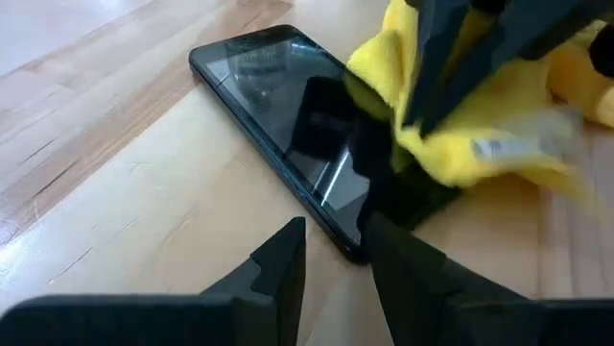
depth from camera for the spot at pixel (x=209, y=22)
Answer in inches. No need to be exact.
8 in.
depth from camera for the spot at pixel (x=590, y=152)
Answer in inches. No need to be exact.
6 in.
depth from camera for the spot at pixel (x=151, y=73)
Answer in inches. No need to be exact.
7 in.
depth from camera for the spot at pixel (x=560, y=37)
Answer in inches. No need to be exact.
5 in.
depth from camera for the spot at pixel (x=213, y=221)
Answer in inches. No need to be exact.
5 in.
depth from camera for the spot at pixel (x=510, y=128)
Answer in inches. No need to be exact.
5 in.
